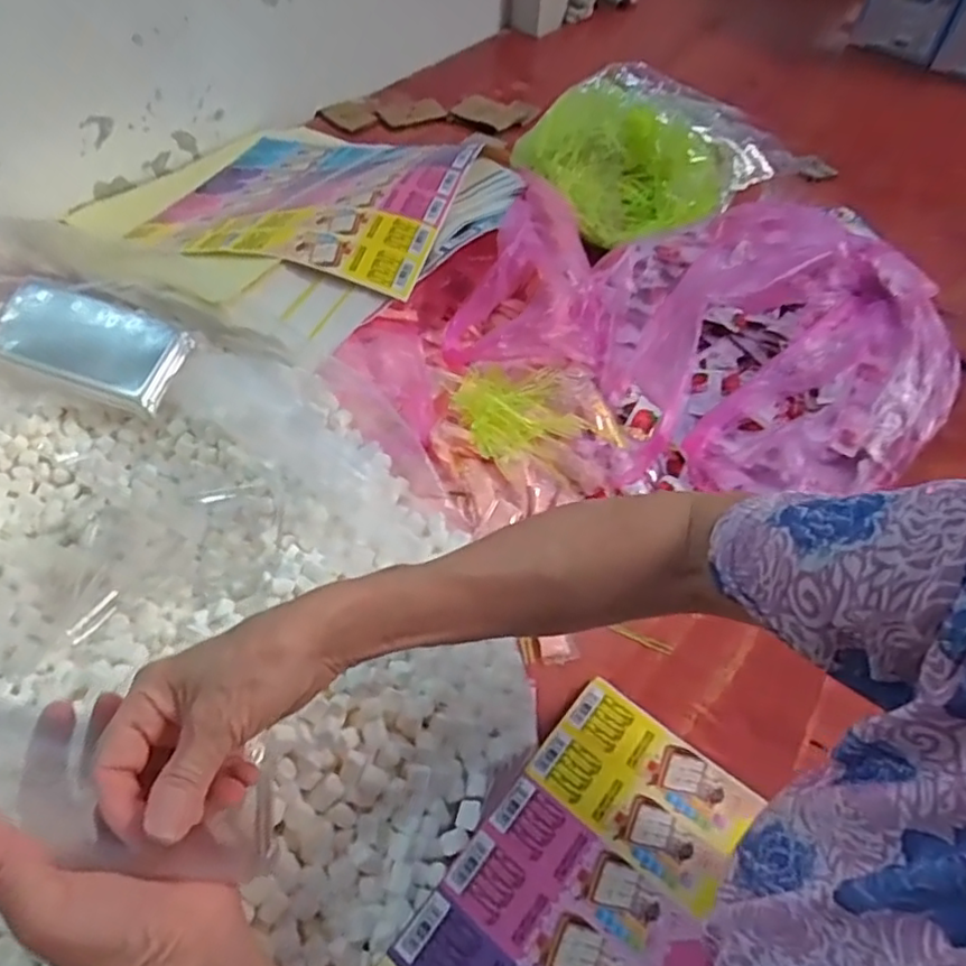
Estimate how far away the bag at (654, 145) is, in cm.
73.6
